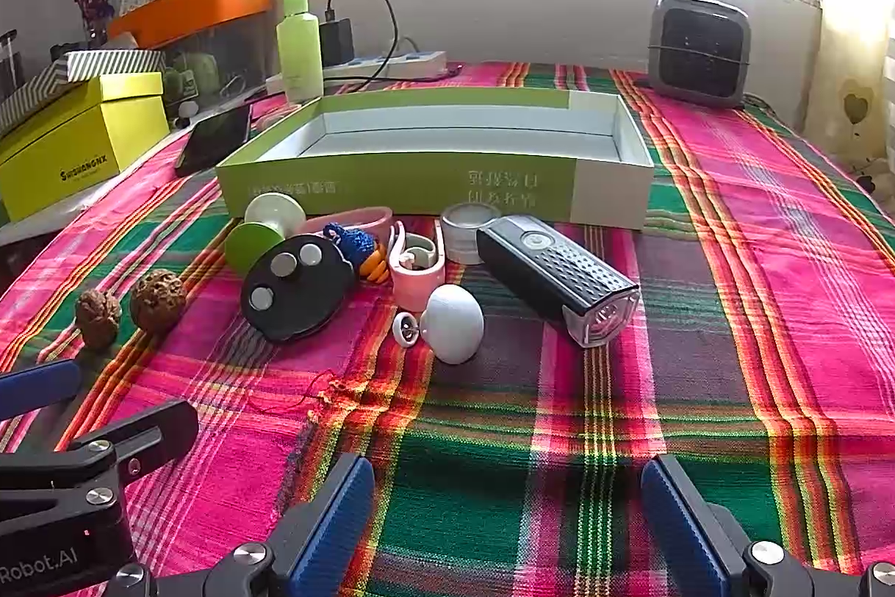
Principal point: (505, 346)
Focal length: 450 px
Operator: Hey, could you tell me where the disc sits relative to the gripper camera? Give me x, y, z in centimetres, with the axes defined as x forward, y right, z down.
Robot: (16.1, -7.9, -2.3)
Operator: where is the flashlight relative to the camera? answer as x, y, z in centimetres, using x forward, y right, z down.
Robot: (15.3, 1.9, -2.4)
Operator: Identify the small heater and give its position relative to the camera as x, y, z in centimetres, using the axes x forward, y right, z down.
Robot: (39.3, 22.0, -33.4)
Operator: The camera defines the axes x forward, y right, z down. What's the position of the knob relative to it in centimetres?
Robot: (14.0, -1.6, -0.7)
